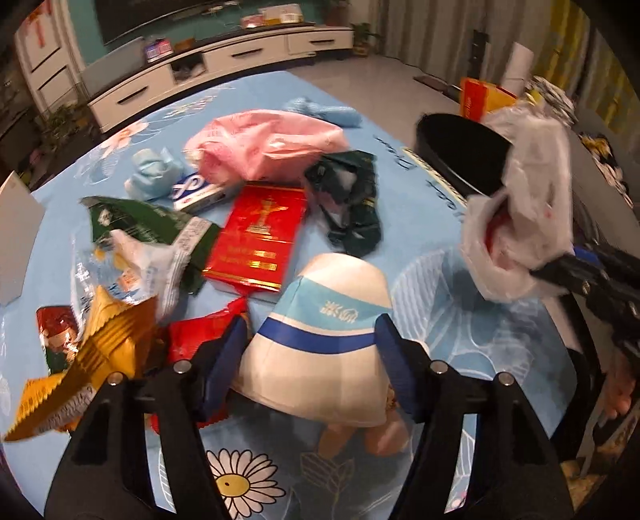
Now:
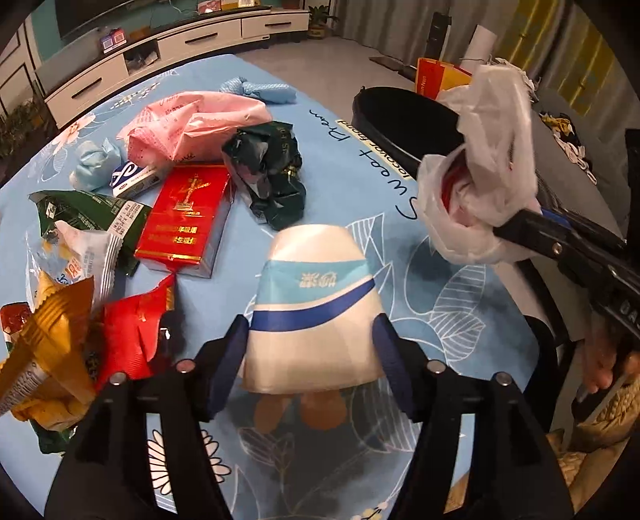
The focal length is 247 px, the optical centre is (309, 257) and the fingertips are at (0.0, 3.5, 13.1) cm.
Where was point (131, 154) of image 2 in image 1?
[203, 169]
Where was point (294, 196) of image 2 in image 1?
[373, 227]
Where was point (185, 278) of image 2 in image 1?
[256, 302]
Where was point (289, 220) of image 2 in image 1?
[364, 251]
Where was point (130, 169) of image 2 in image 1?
[194, 182]
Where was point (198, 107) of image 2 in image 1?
[275, 127]
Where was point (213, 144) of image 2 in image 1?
[292, 167]
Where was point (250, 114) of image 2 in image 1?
[330, 140]
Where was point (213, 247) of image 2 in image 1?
[288, 274]
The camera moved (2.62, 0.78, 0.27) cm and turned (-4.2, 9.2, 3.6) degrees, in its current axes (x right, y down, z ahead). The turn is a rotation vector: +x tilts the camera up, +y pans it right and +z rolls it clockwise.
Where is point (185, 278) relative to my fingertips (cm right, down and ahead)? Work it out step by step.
Same point in image 1: (256, 302)
Lens distortion: too large to triangulate
Depth ≈ 15.8 cm
Right of the camera ≈ -8.8 cm
Down from the camera ≈ 1.5 cm
From the fingertips = (right, down, depth) − fingertips = (-8.8, 1.5, 15.8) − (0.0, 3.5, 13.1) = (-8.8, -2.0, 2.7) cm
Is that point where the fingertips would close? no
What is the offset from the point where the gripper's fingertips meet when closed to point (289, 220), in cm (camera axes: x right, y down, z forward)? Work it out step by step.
Same point in image 1: (364, 251)
Lens distortion: small
Corrected for the turn = (364, 251) rotated by (4.2, -9.2, -3.6) degrees = (323, 231)
Shift in x = 323 − 289 = 34 px
Pixels from centre = 323 − 309 = 14 px
Depth = (focal length × move right − pixels from centre × move ahead) / shift = (247 × 2.62 − 14 × 0.27) / 34 = (647.14 − 3.78) / 34 = 643.36 / 34 = 18.9 cm
Right of the camera = (x − centre x) × depth / focal length = (289 − 309) × 18.9 / 247 = -1.5 cm
Down from the camera = (y − centre y) × depth / focal length = (220 − 257) × 18.9 / 247 = -2.8 cm
From the fingertips = (right, down, depth) − fingertips = (-1.5, -2.8, 18.9) − (0.0, 3.5, 13.1) = (-1.5, -6.3, 5.8) cm
Is that point where the fingertips would close? no
